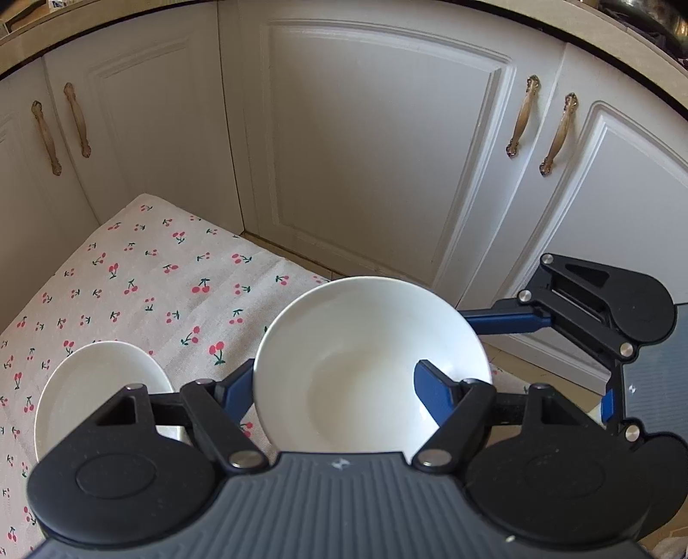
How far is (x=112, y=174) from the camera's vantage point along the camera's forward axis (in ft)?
1.50

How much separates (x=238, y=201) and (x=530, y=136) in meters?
0.76

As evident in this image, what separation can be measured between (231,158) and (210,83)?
22.2 centimetres

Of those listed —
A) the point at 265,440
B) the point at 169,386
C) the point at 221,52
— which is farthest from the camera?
the point at 221,52

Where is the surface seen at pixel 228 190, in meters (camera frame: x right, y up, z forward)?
(-0.304, 0.269, 0.805)

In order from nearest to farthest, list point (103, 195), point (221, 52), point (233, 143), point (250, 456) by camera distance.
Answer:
point (250, 456) → point (103, 195) → point (221, 52) → point (233, 143)

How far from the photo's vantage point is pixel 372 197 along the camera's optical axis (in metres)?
0.64

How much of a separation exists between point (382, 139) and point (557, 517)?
0.59 metres

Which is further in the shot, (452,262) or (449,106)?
(452,262)

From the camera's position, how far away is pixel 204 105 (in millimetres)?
575

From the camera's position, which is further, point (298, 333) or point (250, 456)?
point (298, 333)

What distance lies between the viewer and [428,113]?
45.6 centimetres

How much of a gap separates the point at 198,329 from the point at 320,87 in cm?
50.0

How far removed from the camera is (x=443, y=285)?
70.1 cm

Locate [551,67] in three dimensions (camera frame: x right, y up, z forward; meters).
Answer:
(0.290, 0.307, 0.289)

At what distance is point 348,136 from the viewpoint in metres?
0.56

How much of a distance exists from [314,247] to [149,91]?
0.56m

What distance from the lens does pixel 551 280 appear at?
14.8 cm

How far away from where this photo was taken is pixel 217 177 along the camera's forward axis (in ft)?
2.43

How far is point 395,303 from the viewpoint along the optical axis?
0.17 meters

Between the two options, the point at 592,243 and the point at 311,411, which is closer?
the point at 311,411

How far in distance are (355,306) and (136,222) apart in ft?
0.88

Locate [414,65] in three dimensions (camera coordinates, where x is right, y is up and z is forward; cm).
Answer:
(11.5, 35.1, 40.3)
